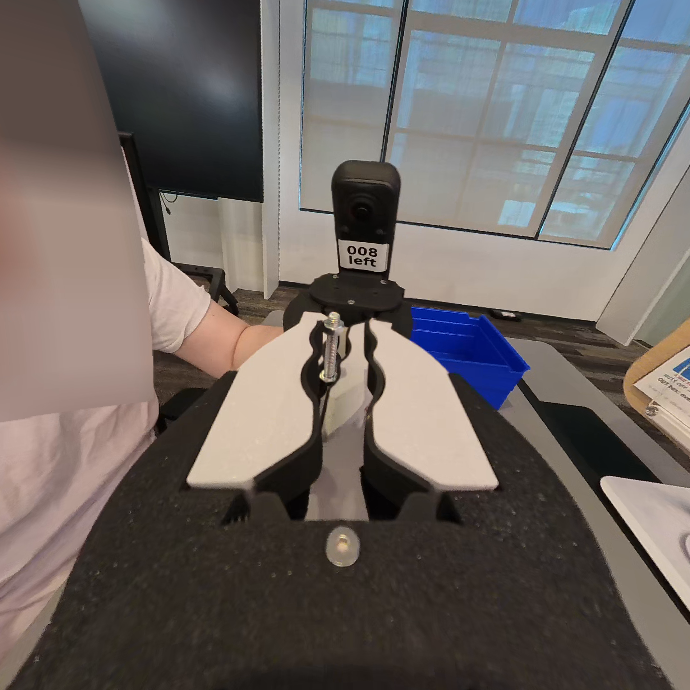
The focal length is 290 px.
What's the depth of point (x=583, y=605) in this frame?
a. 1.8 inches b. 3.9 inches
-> a
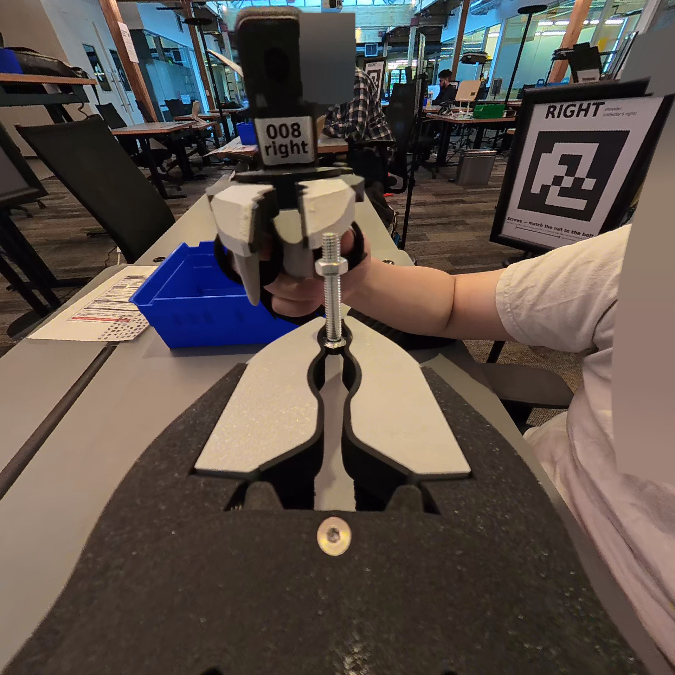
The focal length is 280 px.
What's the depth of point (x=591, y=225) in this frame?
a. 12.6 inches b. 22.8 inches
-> b
